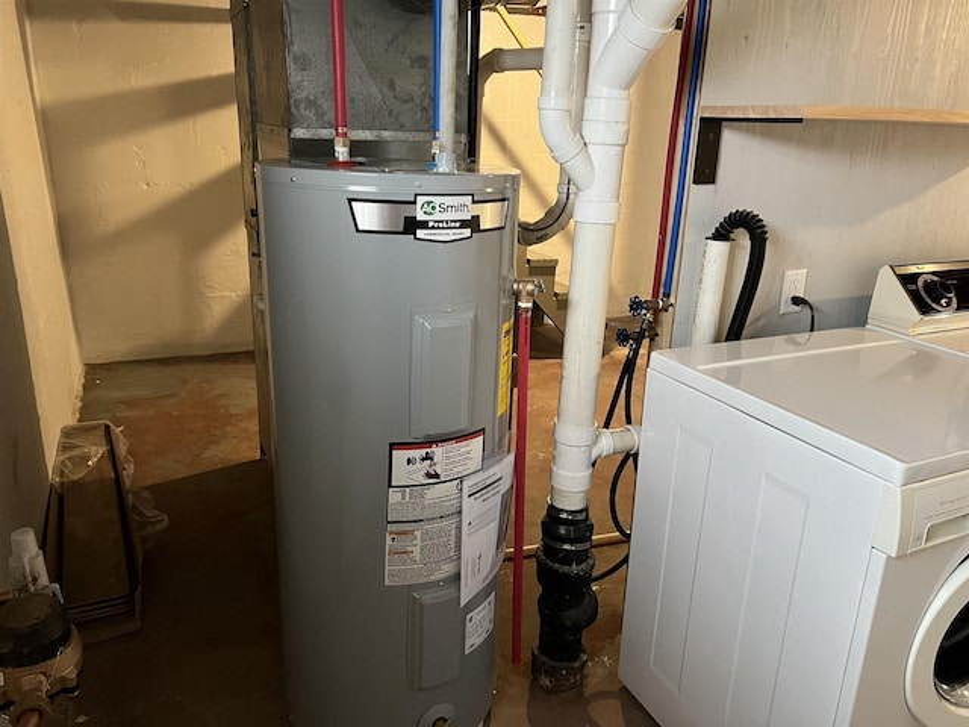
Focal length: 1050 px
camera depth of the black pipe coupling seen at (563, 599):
243 centimetres.
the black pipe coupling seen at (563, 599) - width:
13 centimetres.
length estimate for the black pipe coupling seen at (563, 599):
42 centimetres.
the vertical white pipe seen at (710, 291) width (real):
6 centimetres.
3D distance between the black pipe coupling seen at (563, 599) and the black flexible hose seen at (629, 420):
46 centimetres.
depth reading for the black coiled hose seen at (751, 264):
242 centimetres.
